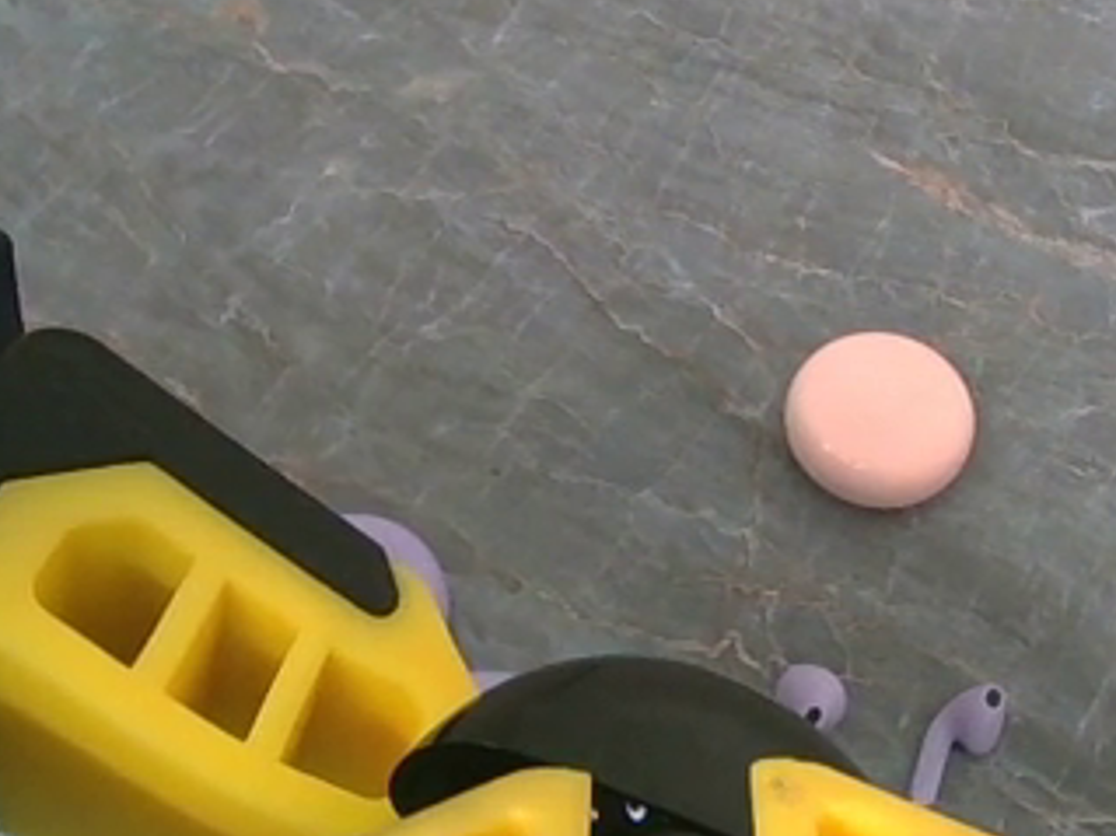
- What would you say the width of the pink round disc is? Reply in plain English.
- About 4.8 cm across.
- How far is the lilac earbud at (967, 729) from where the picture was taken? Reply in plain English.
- I'd say 31.8 cm.
